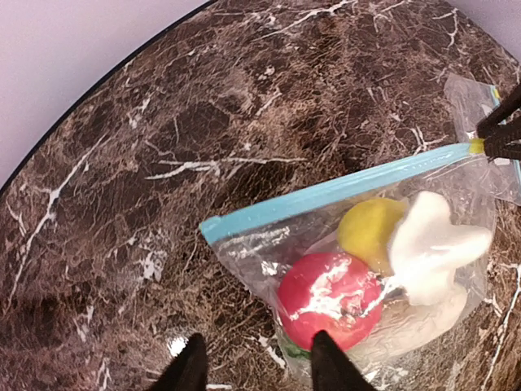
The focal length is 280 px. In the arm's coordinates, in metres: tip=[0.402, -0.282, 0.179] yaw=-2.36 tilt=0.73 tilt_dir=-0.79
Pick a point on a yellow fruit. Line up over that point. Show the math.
Yellow fruit: at (364, 231)
Spot straight below the gripper: (259, 309)
Gap right in the image: about 0.073 m
Gap up in the image: about 0.056 m
Image right, in the arm's axes = (cos(yaw), sin(yaw)) = (cos(-2.36), sin(-2.36)) = (-0.710, -0.704)
Image up, in the arm's axes = (-sin(yaw), cos(yaw)) = (0.704, -0.710)
Move = gap right * image right + gap up * image up = 0.073 * (-0.710, -0.704) + 0.056 * (0.704, -0.710) = (-0.012, -0.091) m
New position = tip + move = (0.402, -0.282) + (-0.012, -0.091) = (0.390, -0.373) m
Length of the move = sqrt((-0.012)^2 + (-0.091)^2) = 0.092 m
Lined up to begin with (within 0.02 m)? 0.092 >= 0.02, so no
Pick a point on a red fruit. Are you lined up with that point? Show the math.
Red fruit: at (328, 288)
Spot straight below the gripper: (259, 309)
Gap right in the image: about 0.044 m
Gap up in the image: about 0.019 m
Image right, in the arm's axes = (cos(yaw), sin(yaw)) = (cos(-2.36), sin(-2.36)) = (-0.710, -0.704)
Image up, in the arm's axes = (-sin(yaw), cos(yaw)) = (0.704, -0.710)
Move = gap right * image right + gap up * image up = 0.044 * (-0.710, -0.704) + 0.019 * (0.704, -0.710) = (-0.018, -0.044) m
New position = tip + move = (0.402, -0.282) + (-0.018, -0.044) = (0.384, -0.326) m
Length of the move = sqrt((-0.018)^2 + (-0.044)^2) = 0.048 m
Lined up (within 0.02 m)? 0.048 >= 0.02, so no
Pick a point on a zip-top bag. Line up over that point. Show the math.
Zip-top bag: at (369, 257)
Spot straight below the gripper: (259, 309)
Gap right in the image: about 0.076 m
Gap up in the image: about 0.038 m
Image right, in the arm's axes = (cos(yaw), sin(yaw)) = (cos(-2.36), sin(-2.36)) = (-0.710, -0.704)
Image up, in the arm's axes = (-sin(yaw), cos(yaw)) = (0.704, -0.710)
Move = gap right * image right + gap up * image up = 0.076 * (-0.710, -0.704) + 0.038 * (0.704, -0.710) = (-0.027, -0.080) m
New position = tip + move = (0.402, -0.282) + (-0.027, -0.080) = (0.375, -0.362) m
Length of the move = sqrt((-0.027)^2 + (-0.080)^2) = 0.084 m
Lined up to begin with (within 0.02 m)? 0.084 >= 0.02, so no
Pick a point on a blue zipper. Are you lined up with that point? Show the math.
Blue zipper: at (409, 166)
Spot straight below the gripper: (259, 309)
Gap right in the image: about 0.108 m
Gap up in the image: about 0.097 m
Image right, in the arm's axes = (cos(yaw), sin(yaw)) = (cos(-2.36), sin(-2.36)) = (-0.710, -0.704)
Image up, in the arm's axes = (-sin(yaw), cos(yaw)) = (0.704, -0.710)
Move = gap right * image right + gap up * image up = 0.108 * (-0.710, -0.704) + 0.097 * (0.704, -0.710) = (-0.008, -0.145) m
New position = tip + move = (0.402, -0.282) + (-0.008, -0.145) = (0.394, -0.427) m
Length of the move = sqrt((-0.008)^2 + (-0.145)^2) = 0.145 m
Lined up (within 0.02 m)? 0.145 >= 0.02, so no
